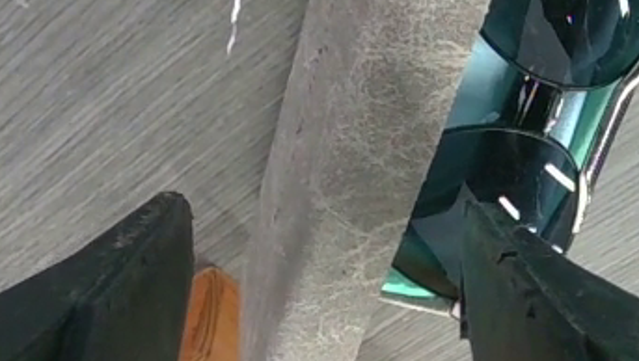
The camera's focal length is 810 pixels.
**Question:** Is the distance from the camera to pixel <625, 51> smaller than the distance from the camera to pixel <297, 268>? Answer yes or no.
**Answer:** No

**Question:** Am I right that pixel <623, 80> is closer to the camera than pixel <427, 95>, or not? Answer yes or no.
**Answer:** No

**Question:** Can you tell how far pixel <75, 127> is from the camera, in centimetres? Roughly is fine. Write numbers in words.
**Answer:** Twenty-three centimetres

**Question:** Which one is less deep in the scene, pixel <520, 114> or pixel <576, 313>?
**Answer:** Pixel <576, 313>

